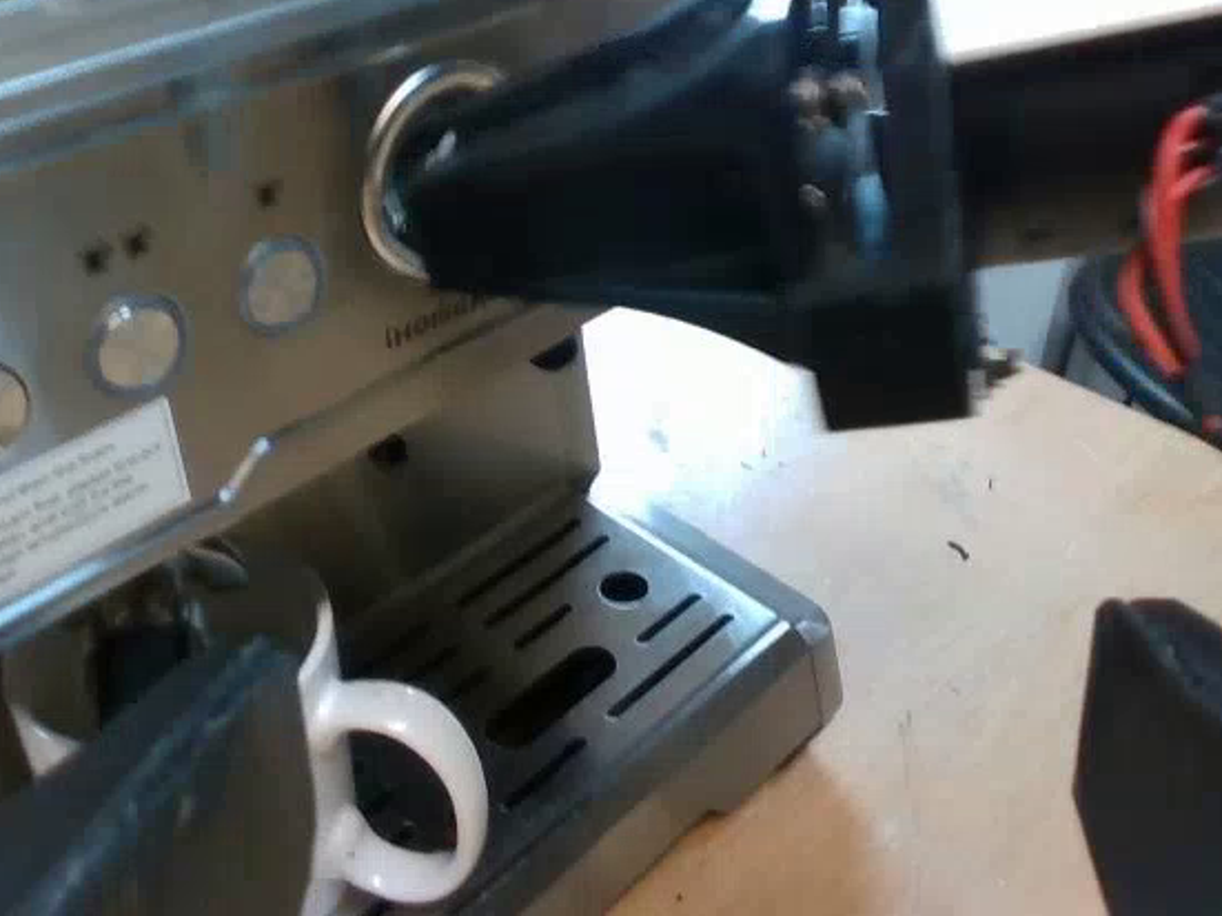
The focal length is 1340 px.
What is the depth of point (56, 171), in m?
0.210
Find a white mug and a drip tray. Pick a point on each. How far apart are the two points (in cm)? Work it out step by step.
White mug: at (282, 606), depth ≈ 35.5 cm
Drip tray: at (630, 673), depth ≈ 46.7 cm
Offset across the image ≈ 9.8 cm
Depth offset = 46.7 - 35.5 = 11.2 cm
Distance = √(offset across the image² + depth offset²) = √(9.8² + 11.2²) = 14.9 cm
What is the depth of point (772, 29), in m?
0.200
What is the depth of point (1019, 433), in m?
0.690
